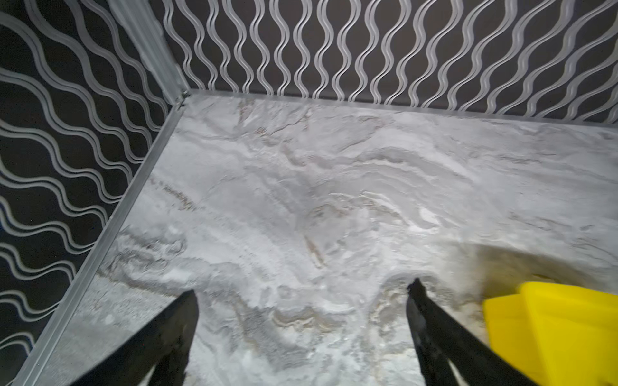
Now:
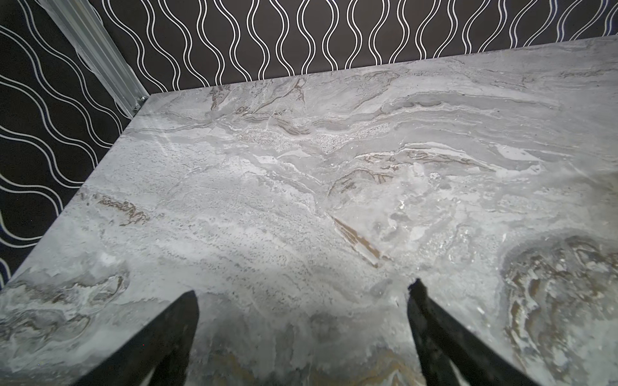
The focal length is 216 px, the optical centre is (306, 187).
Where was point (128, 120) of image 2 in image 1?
[172, 108]
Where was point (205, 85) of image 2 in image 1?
[234, 91]
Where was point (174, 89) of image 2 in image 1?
[209, 88]
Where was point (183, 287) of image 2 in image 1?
[216, 256]
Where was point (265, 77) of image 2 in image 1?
[283, 94]
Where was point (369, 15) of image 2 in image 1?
[374, 65]
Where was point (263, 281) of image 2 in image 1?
[258, 262]
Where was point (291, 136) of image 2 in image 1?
[291, 165]
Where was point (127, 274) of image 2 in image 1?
[185, 241]
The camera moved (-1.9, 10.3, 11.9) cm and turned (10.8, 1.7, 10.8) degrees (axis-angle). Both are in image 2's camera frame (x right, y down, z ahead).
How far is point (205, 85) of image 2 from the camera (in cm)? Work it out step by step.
Match in image 1: (234, 91)
Lens distortion: small, but non-square pixels can throw off triangulation
Depth by eye ≈ 41.3 cm
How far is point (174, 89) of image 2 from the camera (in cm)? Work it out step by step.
Match in image 1: (209, 88)
Lens distortion: small, but non-square pixels can throw off triangulation
Depth by eye ≈ 41.9 cm
